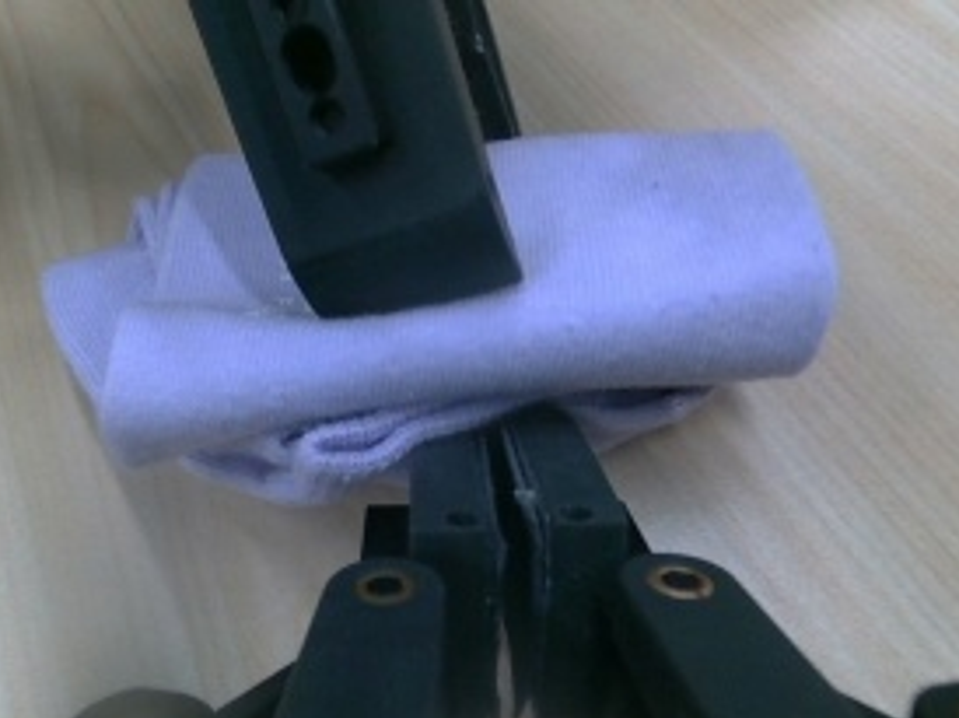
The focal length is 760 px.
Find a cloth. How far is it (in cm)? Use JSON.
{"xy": [670, 302], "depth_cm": 7.7}
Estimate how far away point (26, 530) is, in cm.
12.0
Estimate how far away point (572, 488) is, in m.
0.074
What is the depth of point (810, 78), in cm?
14.4
